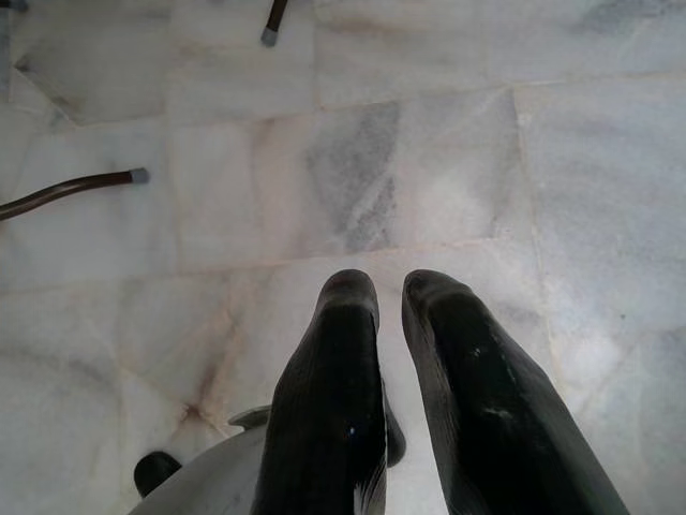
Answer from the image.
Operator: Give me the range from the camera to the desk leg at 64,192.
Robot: 0.709 m.
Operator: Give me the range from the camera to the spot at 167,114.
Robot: 0.821 m.
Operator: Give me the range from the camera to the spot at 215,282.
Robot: 0.714 m.
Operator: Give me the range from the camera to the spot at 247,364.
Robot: 0.683 m.
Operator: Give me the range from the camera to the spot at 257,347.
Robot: 0.685 m.
